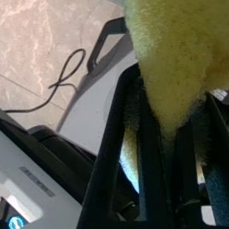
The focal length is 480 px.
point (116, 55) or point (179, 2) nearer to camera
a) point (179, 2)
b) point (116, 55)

a)

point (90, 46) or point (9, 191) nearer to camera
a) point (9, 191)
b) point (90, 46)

a)

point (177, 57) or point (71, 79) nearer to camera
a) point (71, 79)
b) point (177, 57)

b)

